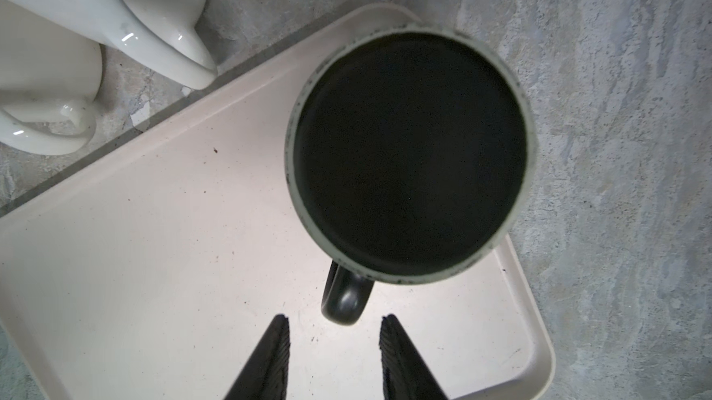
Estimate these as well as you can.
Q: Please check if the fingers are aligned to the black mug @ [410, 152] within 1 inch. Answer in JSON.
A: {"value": false}
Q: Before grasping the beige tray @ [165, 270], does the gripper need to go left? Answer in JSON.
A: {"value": true}
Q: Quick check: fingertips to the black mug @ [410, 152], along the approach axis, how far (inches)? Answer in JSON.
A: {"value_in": 0.7}
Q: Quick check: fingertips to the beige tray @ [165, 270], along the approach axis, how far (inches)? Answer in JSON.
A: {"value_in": 3.8}
